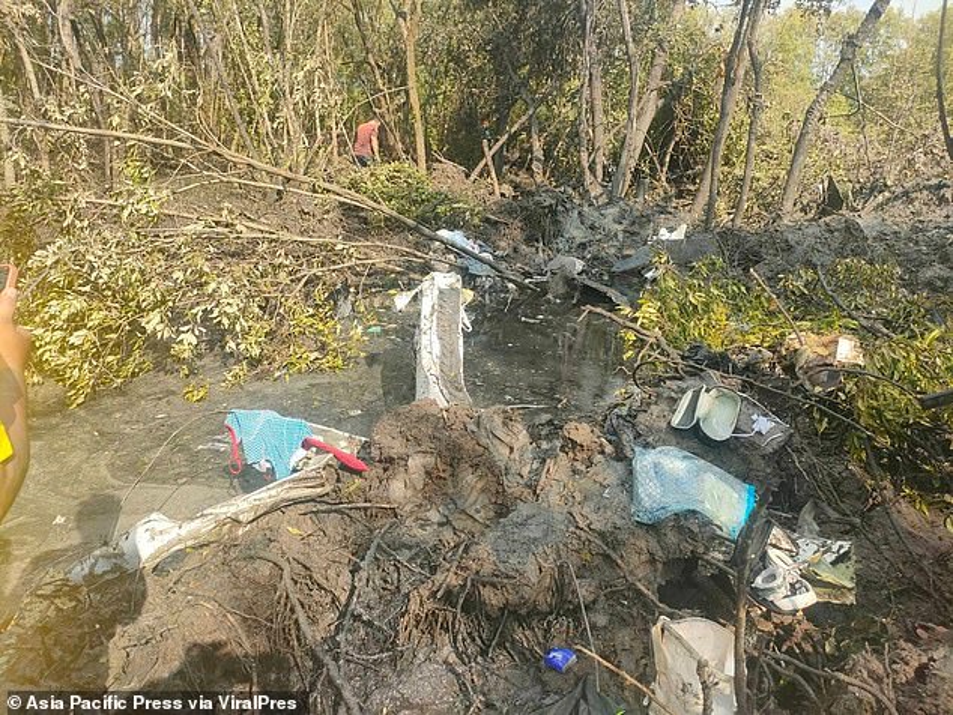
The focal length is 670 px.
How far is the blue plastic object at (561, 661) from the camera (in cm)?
247.6
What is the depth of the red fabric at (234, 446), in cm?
366.0
